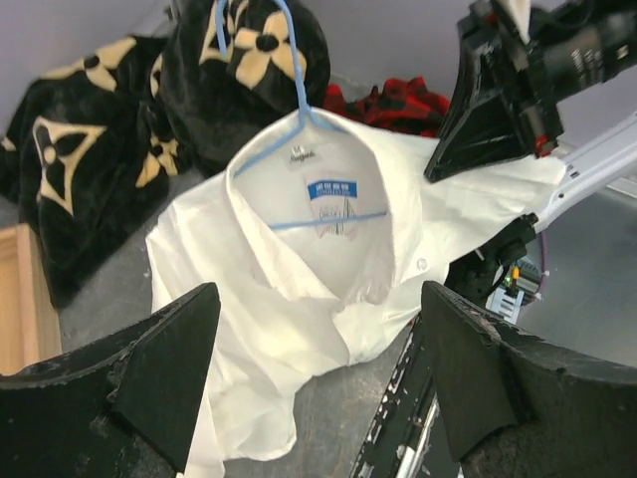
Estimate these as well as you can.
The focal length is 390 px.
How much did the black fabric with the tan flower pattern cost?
Can't tell from the photo

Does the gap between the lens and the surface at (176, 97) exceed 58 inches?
no

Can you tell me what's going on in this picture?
A white garment with a blue hanger in its neck opening lies on a gray surface between two dark gripper fingers, with a black robotic gripper at the upper right and black fabric with tan flowers behind it.

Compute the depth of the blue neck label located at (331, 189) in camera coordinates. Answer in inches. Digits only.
13.8

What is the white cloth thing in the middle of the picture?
A white shirt

